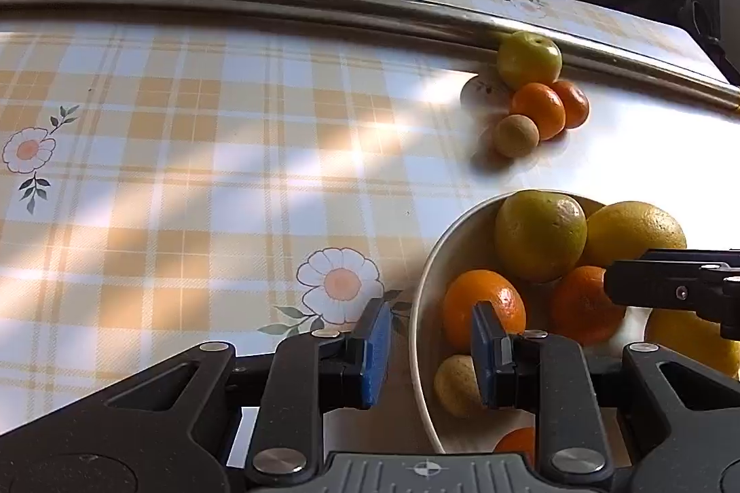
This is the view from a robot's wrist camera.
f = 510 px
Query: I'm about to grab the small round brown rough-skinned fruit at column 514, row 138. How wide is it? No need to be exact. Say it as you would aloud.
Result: three centimetres
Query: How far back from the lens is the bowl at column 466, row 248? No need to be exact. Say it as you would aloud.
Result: twenty-four centimetres
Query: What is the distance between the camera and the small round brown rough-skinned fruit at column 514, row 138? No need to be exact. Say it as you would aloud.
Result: thirty-one centimetres
